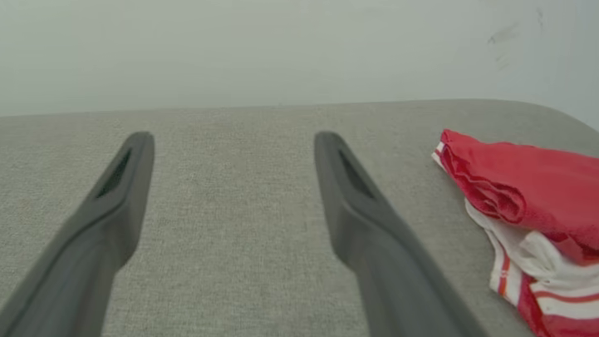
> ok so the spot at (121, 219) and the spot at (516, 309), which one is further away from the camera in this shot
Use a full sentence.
When the spot at (121, 219) and the spot at (516, 309) are compared by camera distance, the farther is the spot at (516, 309).
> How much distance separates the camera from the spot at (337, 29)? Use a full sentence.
Measured from the camera, the spot at (337, 29) is 64.8 cm away.
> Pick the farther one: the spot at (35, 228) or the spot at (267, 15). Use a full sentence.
Between the spot at (267, 15) and the spot at (35, 228), the one that lies farther from the camera is the spot at (267, 15).
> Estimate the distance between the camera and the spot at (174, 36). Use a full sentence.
Seen from the camera, the spot at (174, 36) lies at a depth of 63.1 cm.
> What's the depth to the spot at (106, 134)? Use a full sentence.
Seen from the camera, the spot at (106, 134) lies at a depth of 41.9 cm.
